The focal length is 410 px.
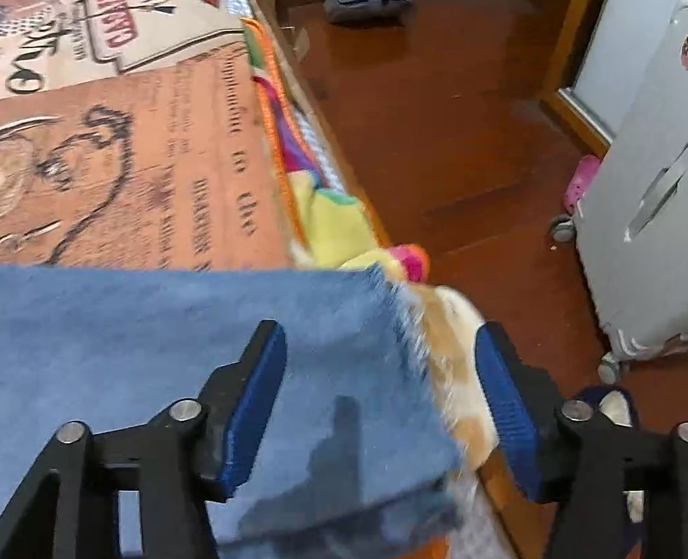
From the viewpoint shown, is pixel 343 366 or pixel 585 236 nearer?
pixel 343 366

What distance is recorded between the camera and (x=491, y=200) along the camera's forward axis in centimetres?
89.9

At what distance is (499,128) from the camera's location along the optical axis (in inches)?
40.52

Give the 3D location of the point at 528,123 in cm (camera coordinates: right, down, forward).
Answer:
(53.5, -44.7, 103.9)

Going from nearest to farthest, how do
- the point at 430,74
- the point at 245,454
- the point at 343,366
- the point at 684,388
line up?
the point at 245,454 < the point at 343,366 < the point at 684,388 < the point at 430,74

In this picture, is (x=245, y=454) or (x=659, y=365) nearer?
(x=245, y=454)

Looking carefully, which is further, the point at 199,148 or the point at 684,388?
the point at 684,388

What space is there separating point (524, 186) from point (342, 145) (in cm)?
47.5

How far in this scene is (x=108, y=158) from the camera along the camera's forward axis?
0.27 metres

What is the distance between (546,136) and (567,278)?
0.48 metres

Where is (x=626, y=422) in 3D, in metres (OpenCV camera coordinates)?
(0.463, 0.258, 0.536)

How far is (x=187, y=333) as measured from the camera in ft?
0.58

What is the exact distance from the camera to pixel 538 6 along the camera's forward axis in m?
1.49

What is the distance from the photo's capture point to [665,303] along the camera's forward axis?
48.8cm

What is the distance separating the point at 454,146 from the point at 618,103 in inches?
18.78

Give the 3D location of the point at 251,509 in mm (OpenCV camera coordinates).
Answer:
(-39, 93, 144)

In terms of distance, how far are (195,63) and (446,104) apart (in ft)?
2.97

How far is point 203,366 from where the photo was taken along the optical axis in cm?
17.1

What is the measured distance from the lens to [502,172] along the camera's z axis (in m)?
0.94

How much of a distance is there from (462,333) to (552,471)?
210mm

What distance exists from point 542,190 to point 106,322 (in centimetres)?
98.3

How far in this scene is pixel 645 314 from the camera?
53.7 centimetres

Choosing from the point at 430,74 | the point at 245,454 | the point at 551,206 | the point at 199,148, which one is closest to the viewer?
the point at 245,454
